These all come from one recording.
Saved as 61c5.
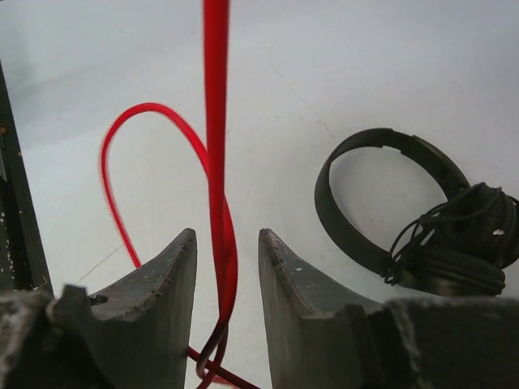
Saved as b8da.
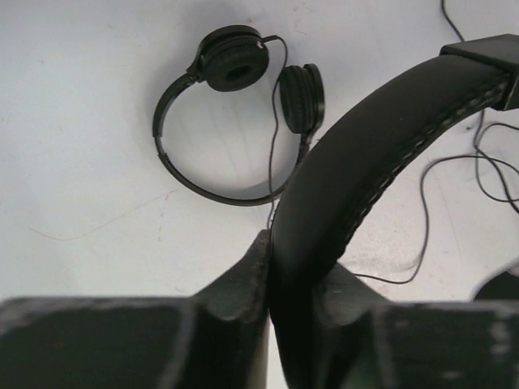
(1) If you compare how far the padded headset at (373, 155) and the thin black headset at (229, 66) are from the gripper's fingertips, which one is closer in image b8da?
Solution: padded headset
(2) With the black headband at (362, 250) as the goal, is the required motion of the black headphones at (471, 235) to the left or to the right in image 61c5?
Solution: left
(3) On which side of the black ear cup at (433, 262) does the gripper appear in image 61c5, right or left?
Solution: left
